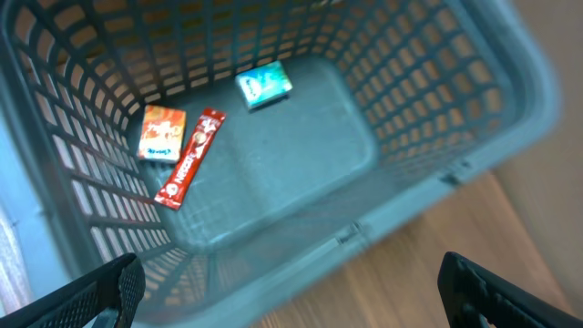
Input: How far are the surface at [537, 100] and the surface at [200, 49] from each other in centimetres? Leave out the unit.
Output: 36.9
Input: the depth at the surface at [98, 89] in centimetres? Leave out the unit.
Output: 32.2
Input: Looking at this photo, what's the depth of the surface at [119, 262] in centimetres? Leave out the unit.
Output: 8.4
